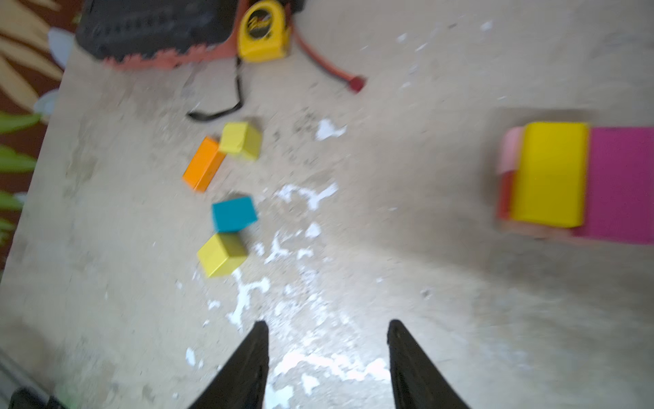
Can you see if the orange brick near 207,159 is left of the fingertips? Yes.
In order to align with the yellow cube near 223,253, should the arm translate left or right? left
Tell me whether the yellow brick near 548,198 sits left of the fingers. No.
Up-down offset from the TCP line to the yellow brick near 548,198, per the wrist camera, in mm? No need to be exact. 29 up
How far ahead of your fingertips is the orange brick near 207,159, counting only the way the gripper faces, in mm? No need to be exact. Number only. 200
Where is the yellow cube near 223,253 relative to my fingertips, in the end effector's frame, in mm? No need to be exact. 97 left, then 53 down, then 117 forward
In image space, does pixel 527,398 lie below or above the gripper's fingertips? Below.
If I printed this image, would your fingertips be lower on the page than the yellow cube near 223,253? Yes.
